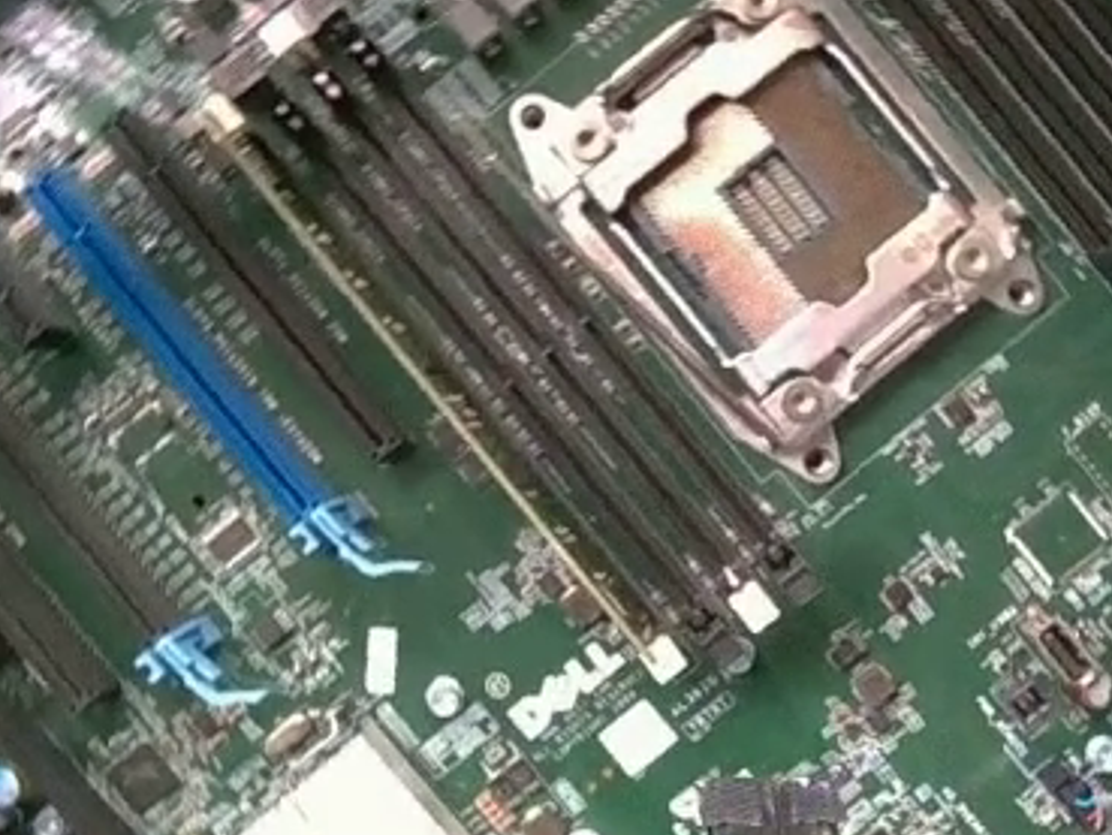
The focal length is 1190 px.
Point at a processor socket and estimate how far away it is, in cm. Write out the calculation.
Position in the image: (769, 197)
Endpoints: (645, 48), (906, 360)
Apparent size = √((906 − 645)² + (360 − 48)²) = 407 px
Actual size ≈ 8.6 cm
Distance = focal length × actual size ÷ apparent size = 1190 × 8.6 ÷ 407 = 25.1 cm
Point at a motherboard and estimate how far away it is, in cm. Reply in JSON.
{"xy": [528, 318], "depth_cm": 25.0}
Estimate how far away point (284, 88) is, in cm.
24.1
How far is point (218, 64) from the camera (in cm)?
25.3
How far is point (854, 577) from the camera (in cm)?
25.6
